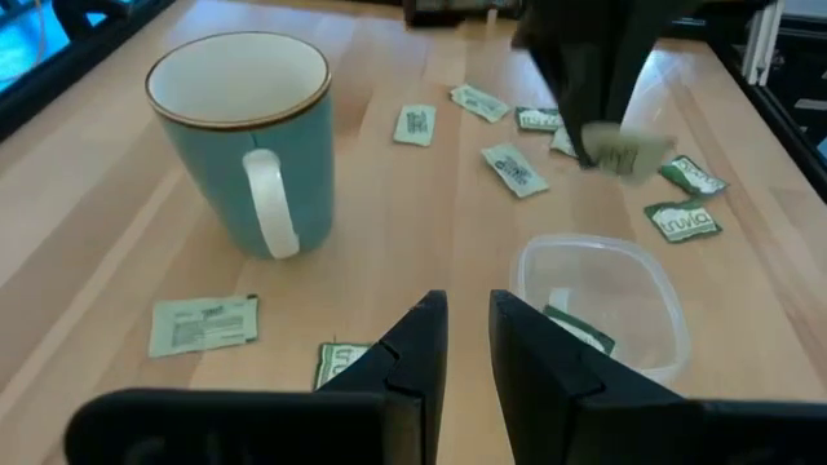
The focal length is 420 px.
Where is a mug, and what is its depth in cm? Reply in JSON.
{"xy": [237, 84], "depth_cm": 22.3}
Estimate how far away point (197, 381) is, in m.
0.232
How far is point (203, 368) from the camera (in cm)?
23.7
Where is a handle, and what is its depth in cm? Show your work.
Position in the image: (262, 165)
Edges: (257, 148), (286, 256)
Apparent size = sqrt((286 - 257)^2 + (256 - 148)^2) = 112 px
Physical size: about 5.7 cm
Depth = focal length * physical size / apparent size = 420 * 5.7 / 112 = 21.4 cm
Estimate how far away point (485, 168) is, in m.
0.367
